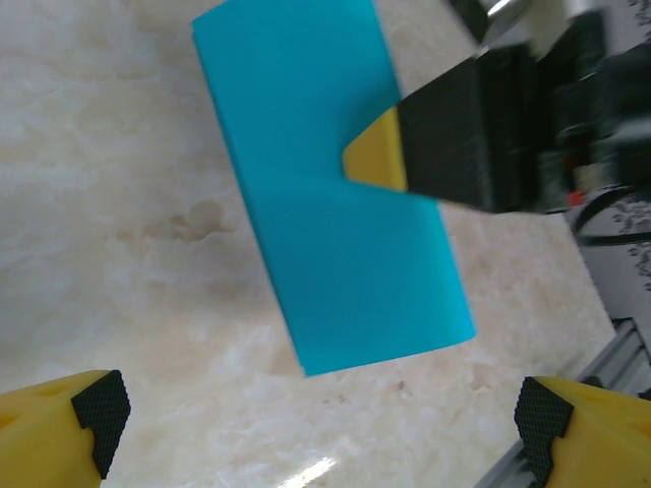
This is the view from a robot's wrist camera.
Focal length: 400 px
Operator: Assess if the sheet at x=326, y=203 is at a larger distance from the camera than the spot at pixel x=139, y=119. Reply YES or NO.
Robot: NO
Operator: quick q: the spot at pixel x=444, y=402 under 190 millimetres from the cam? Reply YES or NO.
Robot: NO
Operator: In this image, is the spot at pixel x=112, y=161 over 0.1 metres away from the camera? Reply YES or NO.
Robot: YES
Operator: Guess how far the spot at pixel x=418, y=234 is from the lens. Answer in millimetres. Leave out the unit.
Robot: 189
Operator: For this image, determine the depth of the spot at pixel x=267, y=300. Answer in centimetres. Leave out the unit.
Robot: 29.3
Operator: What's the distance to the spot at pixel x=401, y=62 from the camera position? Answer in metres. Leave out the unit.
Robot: 0.504
